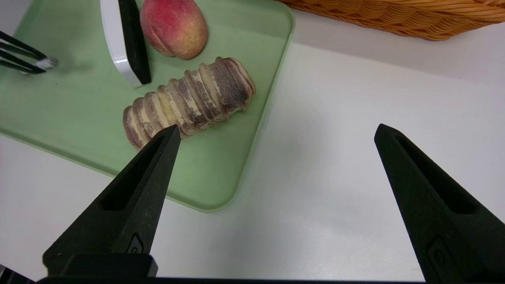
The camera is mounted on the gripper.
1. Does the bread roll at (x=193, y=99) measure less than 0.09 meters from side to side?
Yes
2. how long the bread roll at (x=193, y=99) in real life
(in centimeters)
14.7 centimeters
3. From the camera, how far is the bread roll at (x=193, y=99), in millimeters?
269 millimeters
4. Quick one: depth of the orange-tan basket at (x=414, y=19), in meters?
0.259 meters
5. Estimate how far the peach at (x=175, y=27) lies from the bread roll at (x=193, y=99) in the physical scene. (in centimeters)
7.9 centimeters
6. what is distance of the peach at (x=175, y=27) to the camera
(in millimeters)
270 millimeters
